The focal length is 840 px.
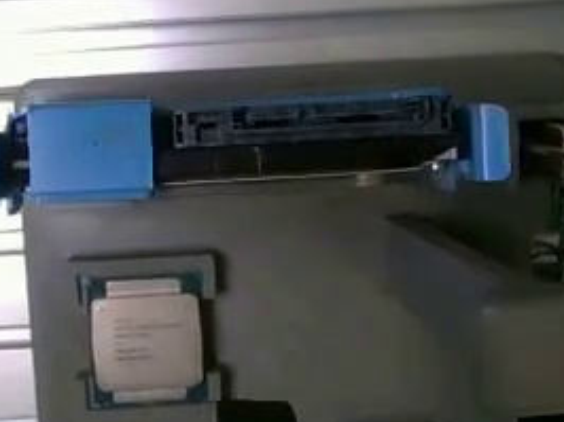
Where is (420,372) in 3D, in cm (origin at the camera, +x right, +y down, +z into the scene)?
(5.4, 6.4, 34.3)

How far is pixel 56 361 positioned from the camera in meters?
0.324

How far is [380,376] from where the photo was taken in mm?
341

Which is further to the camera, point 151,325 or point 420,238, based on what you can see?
point 151,325

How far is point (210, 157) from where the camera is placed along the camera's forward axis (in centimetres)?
17.6

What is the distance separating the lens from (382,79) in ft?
1.087

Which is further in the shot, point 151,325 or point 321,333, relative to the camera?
point 321,333

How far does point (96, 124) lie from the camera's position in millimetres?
167

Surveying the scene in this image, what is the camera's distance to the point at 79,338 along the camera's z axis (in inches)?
12.69

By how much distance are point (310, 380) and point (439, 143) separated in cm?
17.9

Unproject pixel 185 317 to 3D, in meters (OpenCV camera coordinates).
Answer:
(-0.037, 0.040, 0.314)

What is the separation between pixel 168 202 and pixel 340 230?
0.223ft

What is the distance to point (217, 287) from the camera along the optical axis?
329mm

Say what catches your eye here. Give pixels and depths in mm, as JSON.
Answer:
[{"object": "cpu", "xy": [145, 340], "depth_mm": 313}]

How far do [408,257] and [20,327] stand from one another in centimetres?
15.5

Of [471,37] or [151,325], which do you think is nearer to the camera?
[151,325]

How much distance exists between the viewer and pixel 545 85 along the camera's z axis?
33.8 centimetres

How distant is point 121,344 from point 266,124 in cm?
16.2
